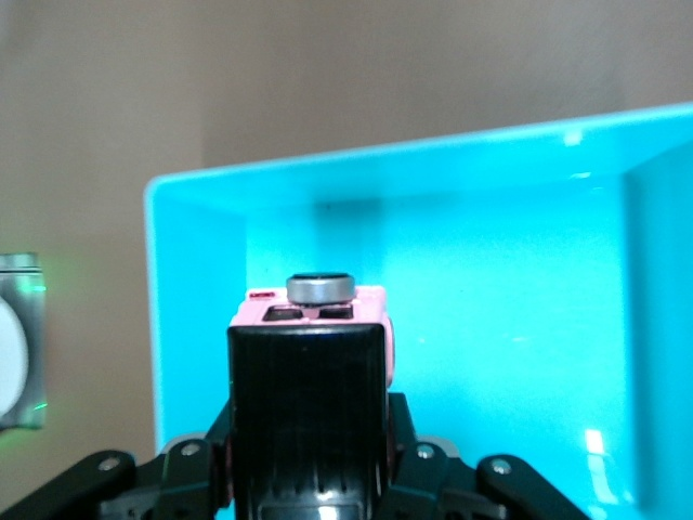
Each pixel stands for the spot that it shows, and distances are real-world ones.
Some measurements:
Query: Calculate the distance from the spot at (513, 241) to the spot at (447, 342).
Result: Approximately 8.3cm
Query: Calculate the distance from the spot at (361, 22) to the spot at (288, 25).
Result: Approximately 5.9cm
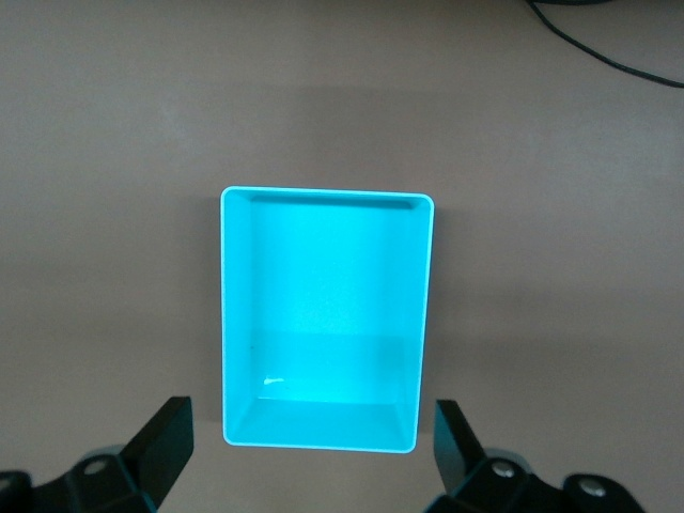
Query: Calculate the distance from the spot at (74, 89) to the spot at (589, 90).
Result: Approximately 66.6cm
Query: Calculate the distance from the spot at (123, 339) to the spot at (162, 315).
Result: Approximately 7.0cm
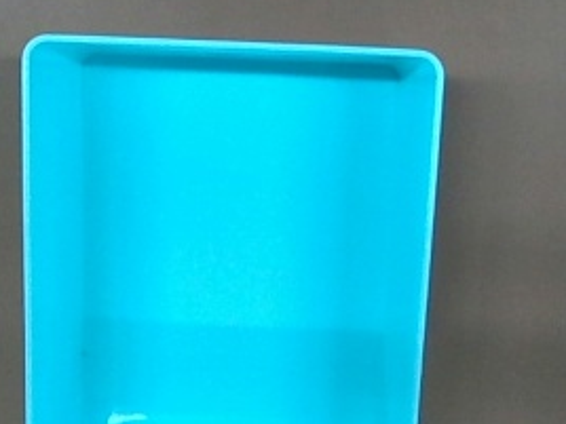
Query: Calculate the distance from the spot at (434, 106) to the spot at (15, 39).
Result: Approximately 28.6cm
Query: Calculate the distance from the spot at (398, 279) to the spot at (110, 47).
Result: Approximately 23.2cm
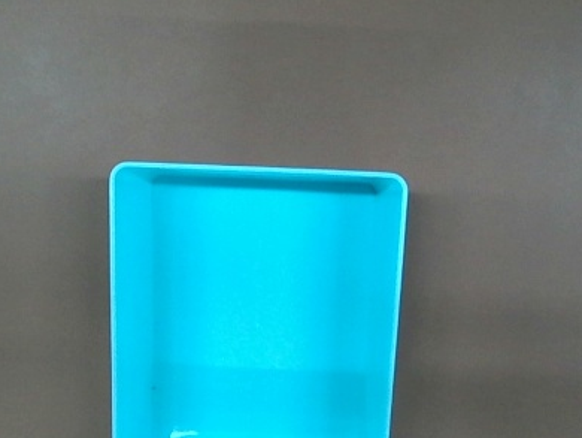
Query: Calculate the distance from the spot at (578, 204) to the spot at (408, 99).
Result: Approximately 19.0cm
Query: Calculate the distance from the spot at (38, 293) to the spot at (385, 390).
Result: Approximately 34.9cm
